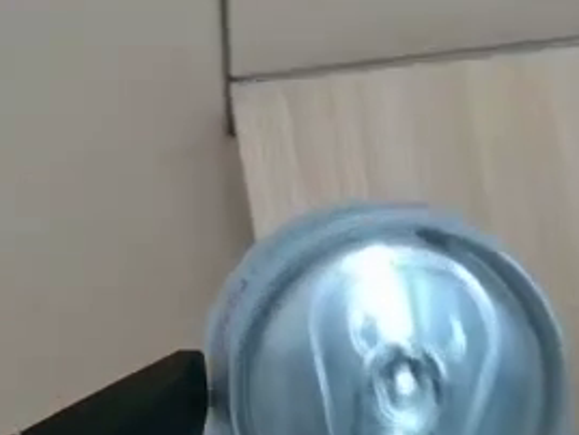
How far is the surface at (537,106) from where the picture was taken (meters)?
0.230m.

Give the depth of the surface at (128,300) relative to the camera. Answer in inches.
10.3in.

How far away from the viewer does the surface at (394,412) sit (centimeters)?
11.2cm.

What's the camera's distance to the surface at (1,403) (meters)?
0.253m.

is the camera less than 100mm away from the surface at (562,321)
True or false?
False.

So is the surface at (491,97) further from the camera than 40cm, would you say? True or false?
False.

